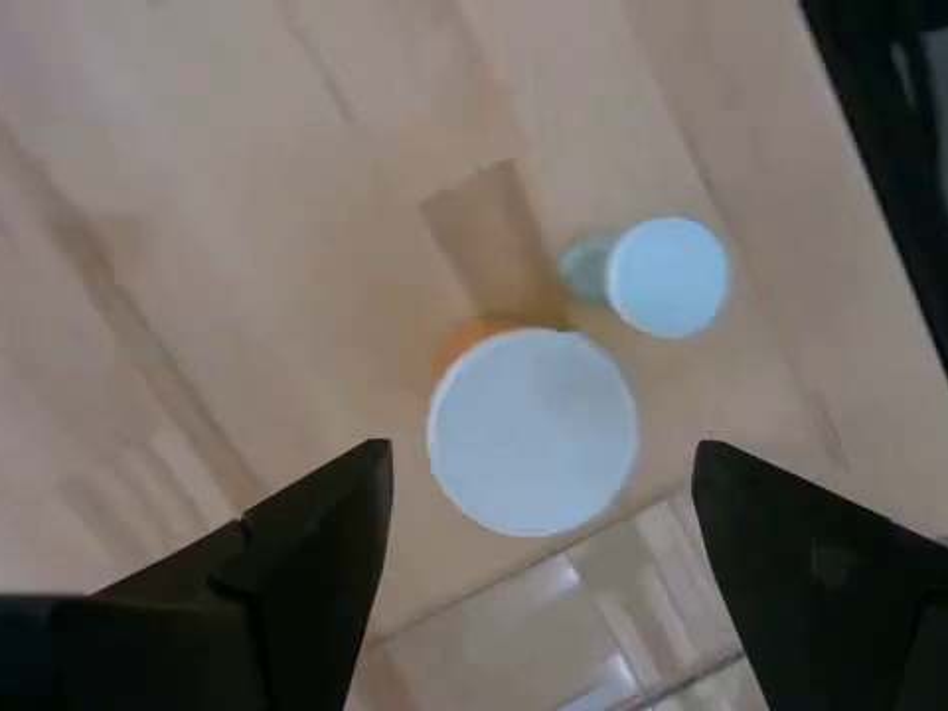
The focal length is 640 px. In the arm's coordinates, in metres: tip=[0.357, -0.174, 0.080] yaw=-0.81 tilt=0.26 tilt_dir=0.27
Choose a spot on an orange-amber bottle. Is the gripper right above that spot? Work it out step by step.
Orange-amber bottle: pixel (530, 431)
Spot straight below the gripper: (532, 436)
Error right in the image ≈ 0.000 m
Error up in the image ≈ 0.001 m
Image right, in the arm's axes = (cos(yaw), sin(yaw)) = (cos(-0.81), sin(-0.81)) = (0.689, -0.724)
Image up, in the arm's axes = (-sin(yaw), cos(yaw)) = (0.724, 0.689)
Move = error right × image right + error up × image up = 0.000 × (0.689, -0.724) + 0.001 × (0.724, 0.689) = (0.001, 0.001) m
Goal = tip + move = (0.357, -0.174) + (0.001, 0.001) = (0.358, -0.173) m
Length of the move = √(0.001² + 0.001²) = 0.001 m
Lined up (within 0.02 m)? 0.001 < 0.02, so yes
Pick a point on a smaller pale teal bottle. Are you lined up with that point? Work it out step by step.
Smaller pale teal bottle: pixel (662, 277)
Spot straight below the gripper: (532, 436)
Error right in the image ≈ 0.030 m
Error up in the image ≈ 0.033 m
Image right, in the arm's axes = (cos(yaw), sin(yaw)) = (cos(-0.81), sin(-0.81)) = (0.689, -0.724)
Image up, in the arm's axes = (-sin(yaw), cos(yaw)) = (0.724, 0.689)
Move = error right × image right + error up × image up = 0.030 × (0.689, -0.724) + 0.033 × (0.724, 0.689) = (0.045, 0.001) m
Goal = tip + move = (0.357, -0.174) + (0.045, 0.001) = (0.402, -0.173) m
Length of the move = √(0.045² + 0.001²) = 0.045 m
Lined up (within 0.02 m)? 0.045 ≥ 0.02, so no
